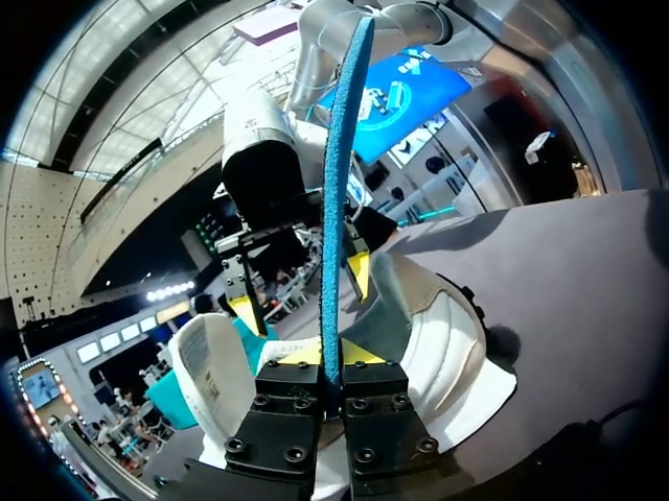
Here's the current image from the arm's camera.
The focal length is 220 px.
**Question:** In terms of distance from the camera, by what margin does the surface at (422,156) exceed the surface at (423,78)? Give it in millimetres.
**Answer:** Approximately 2458 mm.

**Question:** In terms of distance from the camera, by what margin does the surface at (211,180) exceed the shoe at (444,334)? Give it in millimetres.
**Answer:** Approximately 4809 mm.

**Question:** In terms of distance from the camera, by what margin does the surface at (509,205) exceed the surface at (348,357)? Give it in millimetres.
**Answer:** Approximately 1285 mm.

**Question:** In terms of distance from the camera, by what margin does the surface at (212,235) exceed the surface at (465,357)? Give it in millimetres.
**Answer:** Approximately 5131 mm.

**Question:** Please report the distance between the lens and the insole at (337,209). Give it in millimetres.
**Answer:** About 81 mm.

